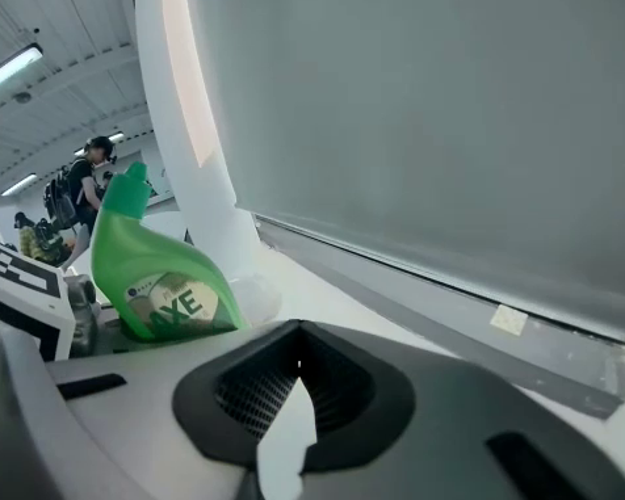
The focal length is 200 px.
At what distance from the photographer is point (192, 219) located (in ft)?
1.840

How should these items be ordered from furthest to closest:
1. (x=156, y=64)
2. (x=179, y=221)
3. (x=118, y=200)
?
(x=179, y=221) > (x=156, y=64) > (x=118, y=200)

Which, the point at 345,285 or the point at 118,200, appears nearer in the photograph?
the point at 118,200

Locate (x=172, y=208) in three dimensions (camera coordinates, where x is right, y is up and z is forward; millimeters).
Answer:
(-1072, 303, 1293)

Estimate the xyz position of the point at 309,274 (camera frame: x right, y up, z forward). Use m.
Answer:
(-0.008, -0.066, 0.523)

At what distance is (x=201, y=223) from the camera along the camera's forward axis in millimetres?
567

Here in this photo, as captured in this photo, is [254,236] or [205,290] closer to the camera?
[205,290]

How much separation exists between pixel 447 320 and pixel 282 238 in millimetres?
544

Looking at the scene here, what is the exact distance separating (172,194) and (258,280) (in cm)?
134.3

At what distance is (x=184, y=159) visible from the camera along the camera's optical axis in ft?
1.591

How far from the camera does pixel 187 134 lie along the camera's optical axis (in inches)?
17.91

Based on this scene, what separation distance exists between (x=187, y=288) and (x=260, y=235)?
23.32 inches

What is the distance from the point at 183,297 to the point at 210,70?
21.56 inches

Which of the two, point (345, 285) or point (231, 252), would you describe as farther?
point (231, 252)

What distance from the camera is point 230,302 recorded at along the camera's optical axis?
16.0 cm

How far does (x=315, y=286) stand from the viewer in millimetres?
473

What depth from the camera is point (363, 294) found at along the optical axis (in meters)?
0.381

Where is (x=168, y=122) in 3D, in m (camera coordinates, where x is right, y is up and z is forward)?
(-0.430, 0.374, 0.435)

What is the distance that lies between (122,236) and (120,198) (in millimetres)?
28

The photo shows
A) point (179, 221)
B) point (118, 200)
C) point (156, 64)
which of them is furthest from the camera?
point (179, 221)

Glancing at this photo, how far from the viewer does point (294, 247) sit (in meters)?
0.596

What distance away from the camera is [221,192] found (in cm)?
55.7

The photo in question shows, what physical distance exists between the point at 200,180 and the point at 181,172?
0.068m
